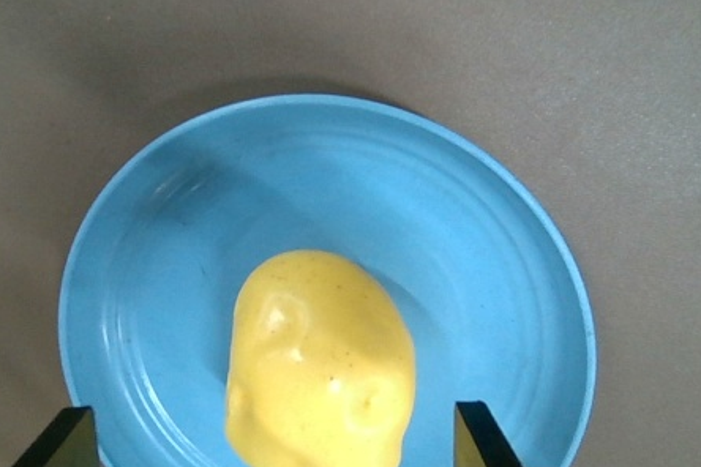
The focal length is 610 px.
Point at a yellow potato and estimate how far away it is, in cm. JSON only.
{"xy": [318, 371], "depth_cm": 19.0}
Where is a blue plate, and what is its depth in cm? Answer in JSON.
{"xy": [472, 253], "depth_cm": 21.7}
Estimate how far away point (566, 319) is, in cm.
21.0
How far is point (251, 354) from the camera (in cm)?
19.5
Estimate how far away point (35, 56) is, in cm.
23.4
